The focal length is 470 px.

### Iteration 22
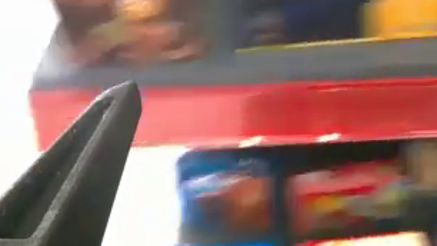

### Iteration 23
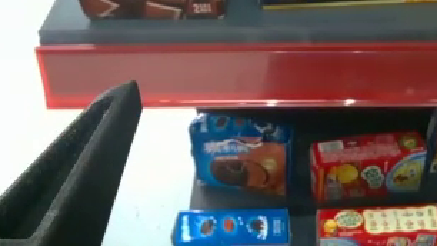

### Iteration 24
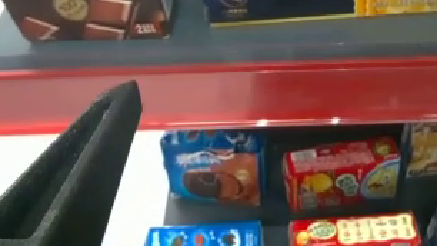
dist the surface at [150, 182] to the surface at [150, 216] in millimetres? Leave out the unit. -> 118
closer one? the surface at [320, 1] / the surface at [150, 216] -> surface at [320, 1]
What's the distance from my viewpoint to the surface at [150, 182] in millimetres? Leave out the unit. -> 1341
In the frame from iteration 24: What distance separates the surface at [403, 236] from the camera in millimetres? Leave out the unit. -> 500
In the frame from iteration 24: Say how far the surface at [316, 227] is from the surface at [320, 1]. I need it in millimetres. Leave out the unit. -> 326
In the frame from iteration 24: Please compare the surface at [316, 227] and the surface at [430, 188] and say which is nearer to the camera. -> surface at [316, 227]
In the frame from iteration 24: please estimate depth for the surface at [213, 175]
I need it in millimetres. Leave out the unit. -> 624
